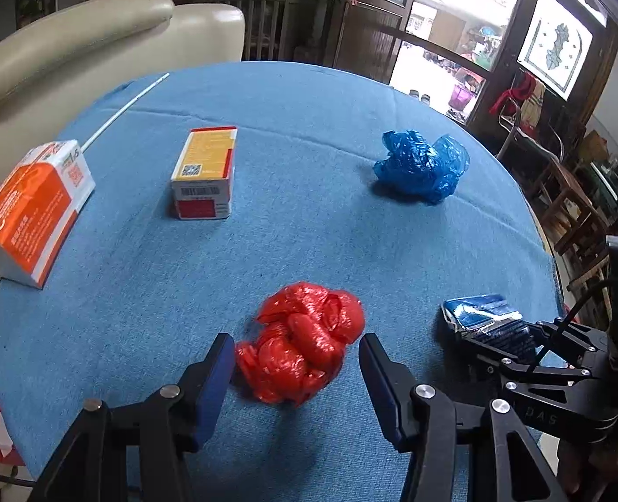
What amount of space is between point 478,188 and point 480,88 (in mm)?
2600

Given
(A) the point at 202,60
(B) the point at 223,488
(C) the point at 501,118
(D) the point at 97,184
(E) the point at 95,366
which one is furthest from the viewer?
(C) the point at 501,118

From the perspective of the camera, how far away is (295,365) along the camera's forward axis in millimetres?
123

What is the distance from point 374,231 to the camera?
9.75 inches

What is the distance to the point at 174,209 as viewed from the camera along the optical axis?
226 mm

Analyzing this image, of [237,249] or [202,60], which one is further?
[202,60]

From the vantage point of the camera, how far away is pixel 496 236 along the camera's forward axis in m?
0.287

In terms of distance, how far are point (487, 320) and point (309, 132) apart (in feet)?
1.005

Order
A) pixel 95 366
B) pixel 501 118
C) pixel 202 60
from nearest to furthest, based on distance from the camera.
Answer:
pixel 95 366 < pixel 202 60 < pixel 501 118

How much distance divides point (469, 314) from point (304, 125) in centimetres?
31.3

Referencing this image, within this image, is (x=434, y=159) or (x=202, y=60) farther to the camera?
(x=202, y=60)

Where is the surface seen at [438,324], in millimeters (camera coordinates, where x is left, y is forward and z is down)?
(-107, 199, 58)

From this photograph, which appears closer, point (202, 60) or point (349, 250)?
point (349, 250)

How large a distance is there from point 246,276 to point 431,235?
0.616 feet

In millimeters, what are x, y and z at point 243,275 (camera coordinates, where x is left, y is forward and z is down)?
(49, 197, 18)

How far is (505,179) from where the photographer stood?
41.0 centimetres

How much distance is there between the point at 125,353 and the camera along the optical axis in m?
0.143

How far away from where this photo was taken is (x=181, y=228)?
21.4cm

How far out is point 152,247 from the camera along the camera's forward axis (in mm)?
198

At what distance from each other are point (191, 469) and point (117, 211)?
9.12 inches

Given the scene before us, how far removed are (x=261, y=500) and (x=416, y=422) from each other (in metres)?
0.118

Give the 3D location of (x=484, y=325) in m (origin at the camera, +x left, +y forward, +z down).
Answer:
(-0.137, 0.172, 0.054)

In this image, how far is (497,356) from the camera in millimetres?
144
